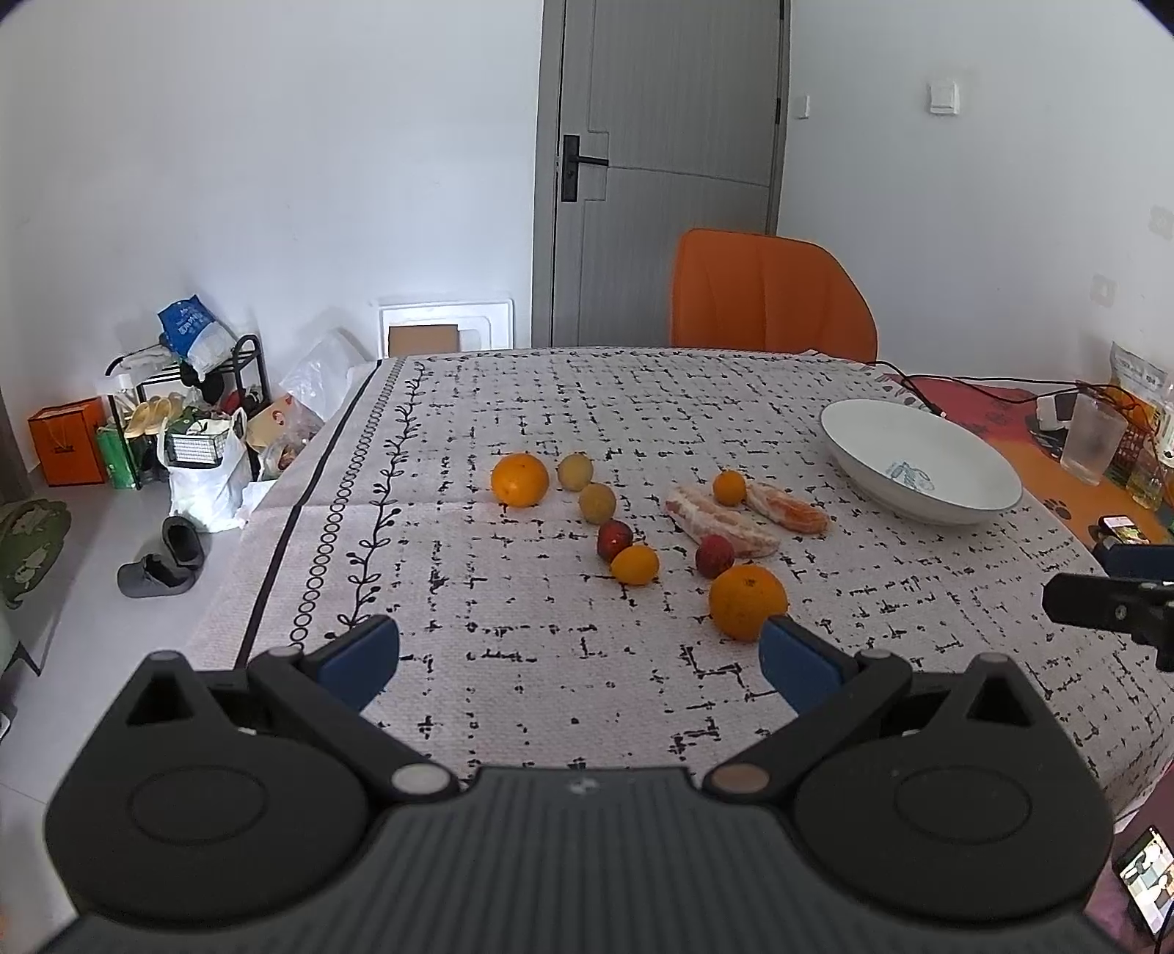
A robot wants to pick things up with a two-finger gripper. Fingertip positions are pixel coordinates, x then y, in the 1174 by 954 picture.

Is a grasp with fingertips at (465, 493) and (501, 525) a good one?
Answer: No

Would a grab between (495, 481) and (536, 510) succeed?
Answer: Yes

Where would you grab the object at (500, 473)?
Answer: [[478, 479], [566, 507]]

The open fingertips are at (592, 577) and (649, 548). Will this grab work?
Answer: Yes

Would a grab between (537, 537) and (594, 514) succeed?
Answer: No

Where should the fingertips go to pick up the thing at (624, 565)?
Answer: [[590, 587], [653, 542]]

